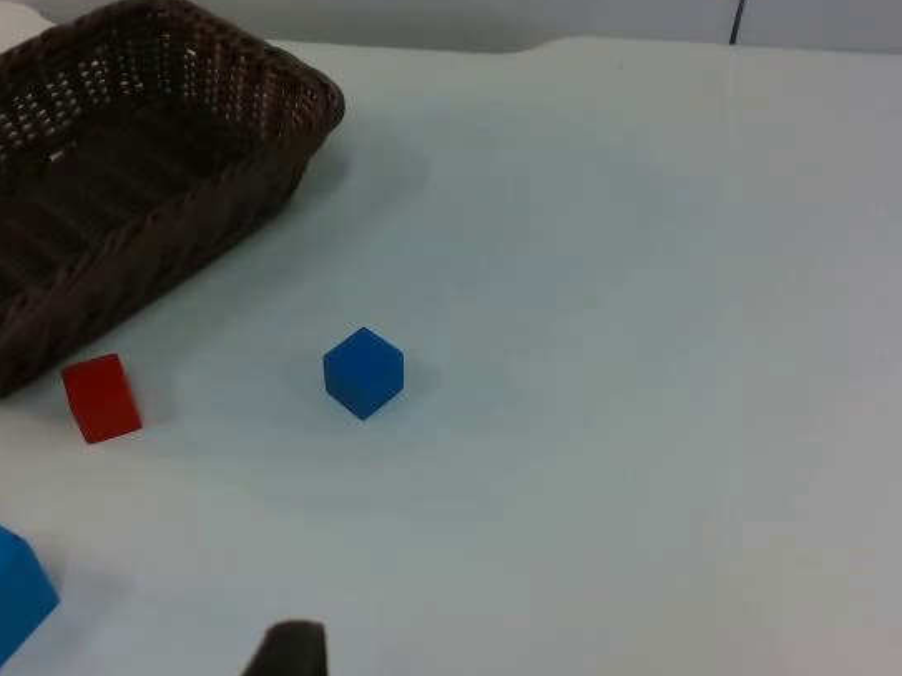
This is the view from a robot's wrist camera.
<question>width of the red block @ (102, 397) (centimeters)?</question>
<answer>3.0 cm</answer>
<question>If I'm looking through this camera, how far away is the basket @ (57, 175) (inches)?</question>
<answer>25.0 in</answer>
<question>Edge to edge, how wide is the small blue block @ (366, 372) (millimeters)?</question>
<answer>41 mm</answer>
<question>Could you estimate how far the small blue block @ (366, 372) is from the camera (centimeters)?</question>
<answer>48.9 cm</answer>
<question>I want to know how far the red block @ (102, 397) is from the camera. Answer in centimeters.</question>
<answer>48.7 cm</answer>
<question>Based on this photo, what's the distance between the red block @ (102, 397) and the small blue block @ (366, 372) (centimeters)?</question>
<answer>12.7 cm</answer>
